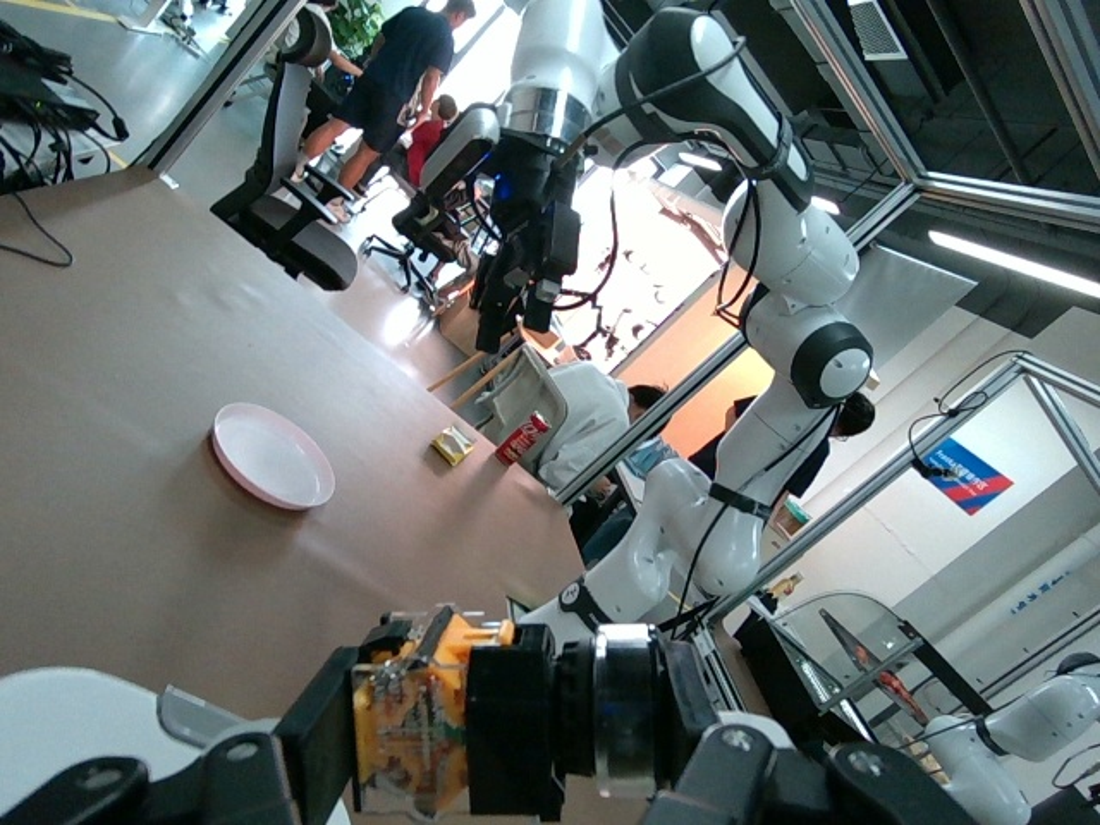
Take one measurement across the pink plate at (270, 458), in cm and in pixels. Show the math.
Actual span ≈ 19.0 cm
Opposite edges: (215, 418), (328, 499)
Span in pixels = √((328 - 215)² + (499 - 418)²) = 139 px
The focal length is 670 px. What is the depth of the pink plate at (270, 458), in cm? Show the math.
Depth = focal length · actual span / span in pixels = 670 · 19.0 / 139 = 91.6 cm
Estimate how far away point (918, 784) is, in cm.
9.7
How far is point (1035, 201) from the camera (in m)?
1.254
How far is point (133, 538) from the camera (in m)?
0.672
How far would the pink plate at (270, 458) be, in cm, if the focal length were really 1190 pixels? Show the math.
Depth = focal length · actual span / span in pixels = 1190 · 19.0 / 139 = 162.7 cm
